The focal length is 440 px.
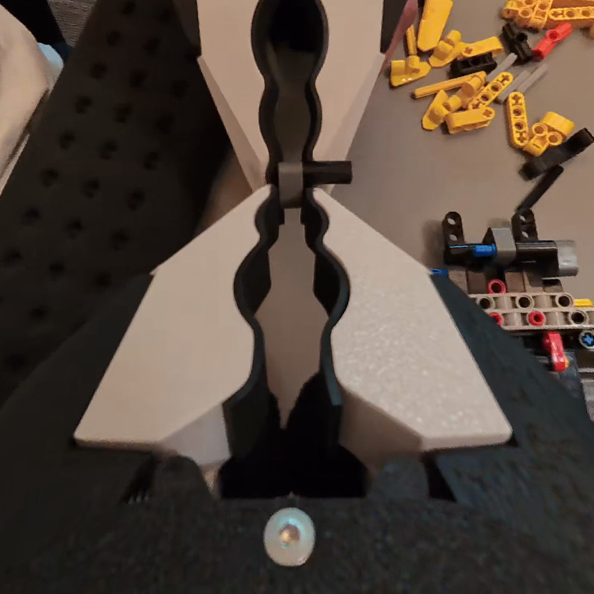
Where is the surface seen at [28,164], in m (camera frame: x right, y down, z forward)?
(-0.134, -0.068, 0.212)

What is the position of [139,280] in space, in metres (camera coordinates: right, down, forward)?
(-0.034, -0.004, 0.095)

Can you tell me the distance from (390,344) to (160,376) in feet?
0.132

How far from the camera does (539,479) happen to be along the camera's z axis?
6.3 centimetres

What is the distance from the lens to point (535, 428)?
68 millimetres

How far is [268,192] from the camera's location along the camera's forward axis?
123mm

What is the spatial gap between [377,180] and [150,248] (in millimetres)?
117

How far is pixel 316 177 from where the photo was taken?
0.139 meters

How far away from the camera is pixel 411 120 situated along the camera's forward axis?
0.729 feet

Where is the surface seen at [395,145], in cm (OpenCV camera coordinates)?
(5.3, -8.1, 22.1)

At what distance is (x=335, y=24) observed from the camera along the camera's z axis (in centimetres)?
13.5

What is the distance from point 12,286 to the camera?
0.202 meters

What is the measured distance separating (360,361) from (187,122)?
0.178 m

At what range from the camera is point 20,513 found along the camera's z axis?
0.197 ft

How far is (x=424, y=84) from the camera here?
225 millimetres

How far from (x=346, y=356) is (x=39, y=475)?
1.90 inches
